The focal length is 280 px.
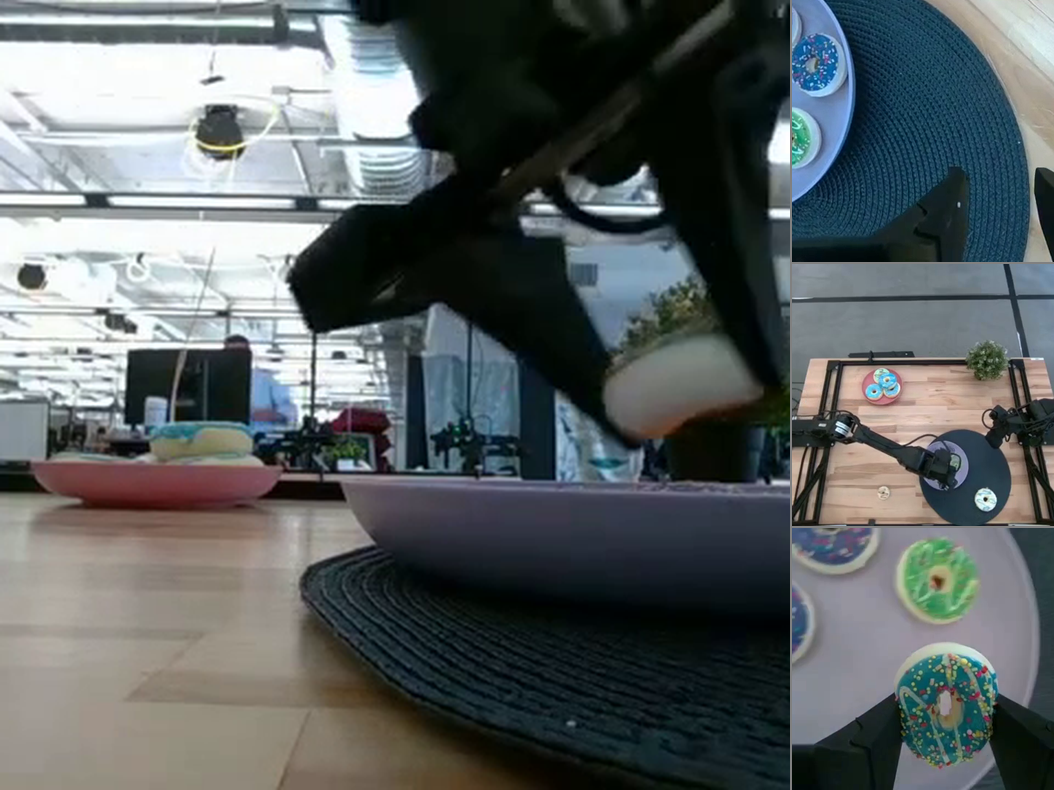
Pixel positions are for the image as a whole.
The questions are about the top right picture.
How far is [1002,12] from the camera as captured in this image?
0.661 feet

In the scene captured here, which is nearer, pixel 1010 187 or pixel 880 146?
pixel 1010 187

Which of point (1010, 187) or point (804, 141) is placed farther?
point (804, 141)

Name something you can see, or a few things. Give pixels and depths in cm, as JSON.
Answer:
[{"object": "dark mat", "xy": [949, 121], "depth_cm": 21.2}]

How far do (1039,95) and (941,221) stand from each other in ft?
0.513

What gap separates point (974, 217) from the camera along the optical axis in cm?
20.3

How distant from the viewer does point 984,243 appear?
20.0 centimetres

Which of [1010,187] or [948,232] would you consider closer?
[948,232]

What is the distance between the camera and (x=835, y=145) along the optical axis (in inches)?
9.25

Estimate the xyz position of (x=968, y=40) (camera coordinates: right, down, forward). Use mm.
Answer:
(34, -68, 207)

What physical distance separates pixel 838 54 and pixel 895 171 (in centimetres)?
9.8

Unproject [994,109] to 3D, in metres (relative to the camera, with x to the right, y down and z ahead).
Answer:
(0.052, -0.015, 0.199)

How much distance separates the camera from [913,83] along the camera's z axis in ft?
0.731

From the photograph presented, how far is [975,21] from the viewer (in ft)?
0.686

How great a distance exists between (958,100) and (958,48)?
0.039 metres

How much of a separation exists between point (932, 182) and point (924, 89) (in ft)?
0.234

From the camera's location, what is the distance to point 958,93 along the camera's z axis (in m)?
0.210

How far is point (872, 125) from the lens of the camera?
0.236 meters
